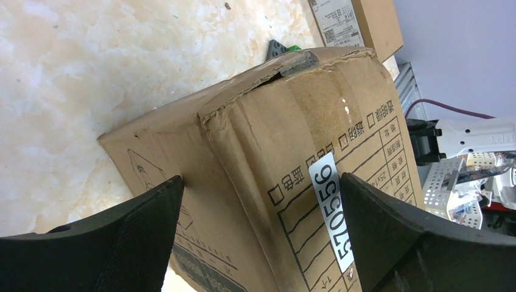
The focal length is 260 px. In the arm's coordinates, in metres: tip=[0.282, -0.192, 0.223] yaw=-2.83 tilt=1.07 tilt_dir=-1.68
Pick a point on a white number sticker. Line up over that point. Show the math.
White number sticker: at (323, 170)
Going straight down, the gripper lands at: (262, 180)
Gap right in the image ≈ 0.020 m
Gap up in the image ≈ 0.006 m
Image right, in the arm's axes = (cos(yaw), sin(yaw)) = (cos(-2.83), sin(-2.83)) = (-0.952, -0.307)
Image up, in the arm's axes = (-sin(yaw), cos(yaw)) = (0.307, -0.952)
Move = gap right × image right + gap up × image up = 0.020 × (-0.952, -0.307) + 0.006 × (0.307, -0.952) = (-0.017, -0.012) m
Goal = tip + move = (0.282, -0.192) + (-0.017, -0.012) = (0.265, -0.204) m
Length of the move = √((-0.017)² + (-0.012)²) = 0.021 m
Already lined up (within 0.02 m)? 0.021 ≥ 0.02, so no
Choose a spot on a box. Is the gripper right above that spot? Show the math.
Box: at (357, 22)
Going straight down, the gripper lands at: (262, 180)
Gap right in the image ≈ 0.304 m
Gap up in the image ≈ 0.252 m
Image right, in the arm's axes = (cos(yaw), sin(yaw)) = (cos(-2.83), sin(-2.83)) = (-0.952, -0.307)
Image up, in the arm's axes = (-sin(yaw), cos(yaw)) = (0.307, -0.952)
Move = gap right × image right + gap up × image up = 0.304 × (-0.952, -0.307) + 0.252 × (0.307, -0.952) = (-0.212, -0.333) m
Goal = tip + move = (0.282, -0.192) + (-0.212, -0.333) = (0.070, -0.525) m
Length of the move = √((-0.212)² + (-0.333)²) = 0.395 m
Lined up (within 0.02 m)? 0.395 ≥ 0.02, so no
